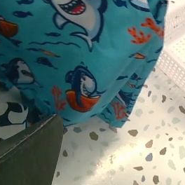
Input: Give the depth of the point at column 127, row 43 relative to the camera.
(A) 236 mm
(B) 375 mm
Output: A
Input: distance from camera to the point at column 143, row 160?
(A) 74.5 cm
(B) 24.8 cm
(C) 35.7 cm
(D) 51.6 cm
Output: D
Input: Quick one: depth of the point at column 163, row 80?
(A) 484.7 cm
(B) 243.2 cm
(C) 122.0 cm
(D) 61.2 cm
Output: D
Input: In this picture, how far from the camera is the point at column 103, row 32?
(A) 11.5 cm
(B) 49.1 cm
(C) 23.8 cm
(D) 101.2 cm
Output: C
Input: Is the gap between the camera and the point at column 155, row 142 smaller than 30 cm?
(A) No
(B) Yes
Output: A
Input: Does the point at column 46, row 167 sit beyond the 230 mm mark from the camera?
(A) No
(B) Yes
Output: A
